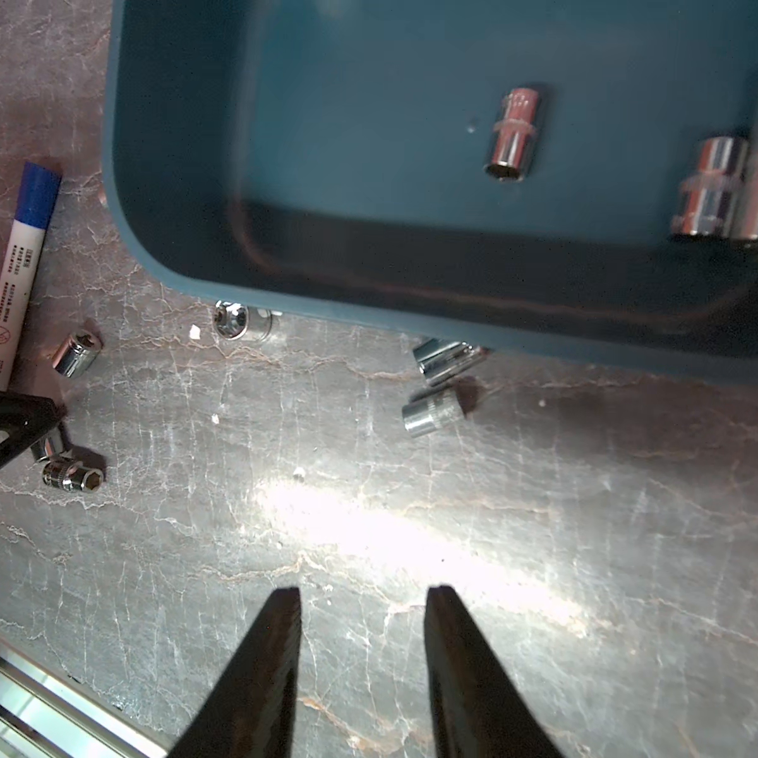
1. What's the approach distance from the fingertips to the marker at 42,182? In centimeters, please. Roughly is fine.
20 cm
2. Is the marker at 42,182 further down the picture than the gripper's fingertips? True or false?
false
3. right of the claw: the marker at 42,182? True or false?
false
